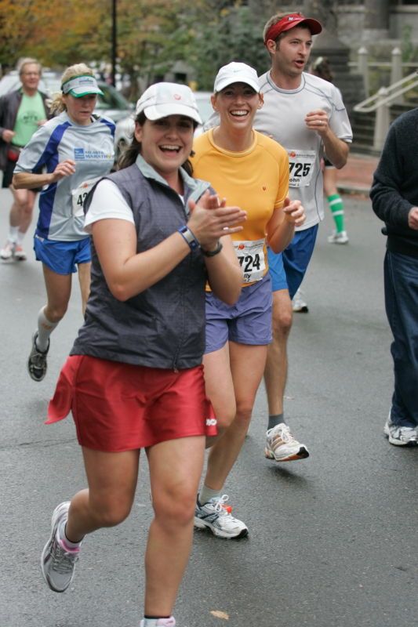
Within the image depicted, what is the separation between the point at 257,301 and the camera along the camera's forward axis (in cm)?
846

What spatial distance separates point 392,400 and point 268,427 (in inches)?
47.1

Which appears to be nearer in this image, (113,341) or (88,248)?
(113,341)

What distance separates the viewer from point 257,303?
27.7ft

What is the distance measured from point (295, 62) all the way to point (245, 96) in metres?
2.07

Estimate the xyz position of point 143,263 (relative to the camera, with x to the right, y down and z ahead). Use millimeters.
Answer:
(-204, -156, 5977)

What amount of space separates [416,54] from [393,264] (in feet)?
143

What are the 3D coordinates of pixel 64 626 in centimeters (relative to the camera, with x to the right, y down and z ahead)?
(-53, 114, 693)

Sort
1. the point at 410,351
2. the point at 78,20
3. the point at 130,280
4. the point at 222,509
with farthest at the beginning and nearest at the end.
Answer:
the point at 78,20 → the point at 410,351 → the point at 222,509 → the point at 130,280

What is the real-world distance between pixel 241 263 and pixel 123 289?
226 cm

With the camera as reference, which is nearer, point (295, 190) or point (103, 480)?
point (103, 480)

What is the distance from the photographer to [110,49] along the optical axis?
55.2 meters

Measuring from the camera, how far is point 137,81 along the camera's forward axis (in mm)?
58623

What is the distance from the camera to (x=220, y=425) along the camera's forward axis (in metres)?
7.74

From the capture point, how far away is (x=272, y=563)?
7922 millimetres

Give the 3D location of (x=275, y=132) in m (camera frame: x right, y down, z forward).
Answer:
(0.36, -0.99, 10.39)

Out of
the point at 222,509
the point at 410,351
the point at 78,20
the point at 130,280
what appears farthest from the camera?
the point at 78,20

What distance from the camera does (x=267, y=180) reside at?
8.18 metres

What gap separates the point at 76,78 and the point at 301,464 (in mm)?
3122

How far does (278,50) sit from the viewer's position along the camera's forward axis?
1007 cm

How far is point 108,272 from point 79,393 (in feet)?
1.83

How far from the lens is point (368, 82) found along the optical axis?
51.0m
